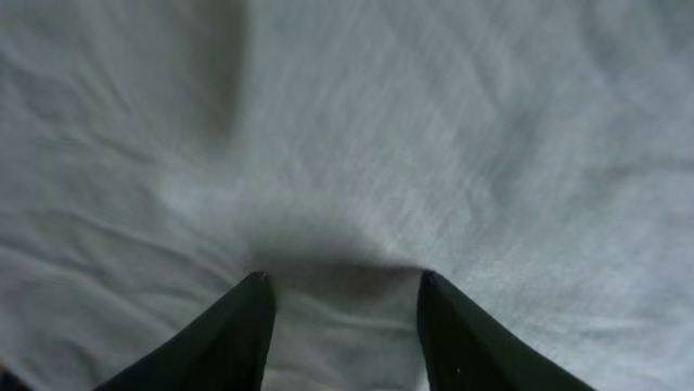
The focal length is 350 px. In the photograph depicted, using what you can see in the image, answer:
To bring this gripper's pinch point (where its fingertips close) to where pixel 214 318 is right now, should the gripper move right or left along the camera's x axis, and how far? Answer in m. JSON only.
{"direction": "left", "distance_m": 0.028}

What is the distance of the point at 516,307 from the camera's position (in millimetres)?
98

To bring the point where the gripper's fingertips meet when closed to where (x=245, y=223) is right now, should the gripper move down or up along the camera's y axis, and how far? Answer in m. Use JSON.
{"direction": "up", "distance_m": 0.026}

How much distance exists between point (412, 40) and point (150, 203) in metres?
0.09

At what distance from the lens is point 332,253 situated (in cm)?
10.1

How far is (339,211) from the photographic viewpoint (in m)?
0.10

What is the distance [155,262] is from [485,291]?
3.90 inches

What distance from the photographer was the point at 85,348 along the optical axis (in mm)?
112

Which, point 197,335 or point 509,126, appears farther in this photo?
point 509,126

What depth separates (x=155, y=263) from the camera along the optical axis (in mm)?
109

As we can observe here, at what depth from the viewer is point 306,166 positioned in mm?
100

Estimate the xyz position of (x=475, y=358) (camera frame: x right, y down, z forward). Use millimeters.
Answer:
(24, 30, 64)

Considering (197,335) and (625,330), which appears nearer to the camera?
(197,335)

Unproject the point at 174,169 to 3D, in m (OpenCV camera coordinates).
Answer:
(-0.051, -0.007, 0.106)

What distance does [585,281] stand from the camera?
95mm

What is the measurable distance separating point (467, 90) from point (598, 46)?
0.04 metres

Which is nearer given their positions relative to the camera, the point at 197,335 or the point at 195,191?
the point at 197,335

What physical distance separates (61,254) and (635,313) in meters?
0.17

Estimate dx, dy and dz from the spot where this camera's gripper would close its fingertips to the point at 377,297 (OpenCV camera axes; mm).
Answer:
(10, -5, 7)

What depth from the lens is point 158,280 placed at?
10.9 centimetres

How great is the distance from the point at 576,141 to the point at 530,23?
3.4 centimetres

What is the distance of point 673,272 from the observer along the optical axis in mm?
93

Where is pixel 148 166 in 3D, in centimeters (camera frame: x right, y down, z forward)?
(-6.0, -0.9, 10.7)

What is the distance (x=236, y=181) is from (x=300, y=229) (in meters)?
0.02

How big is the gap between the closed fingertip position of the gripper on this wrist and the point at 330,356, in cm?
1.7
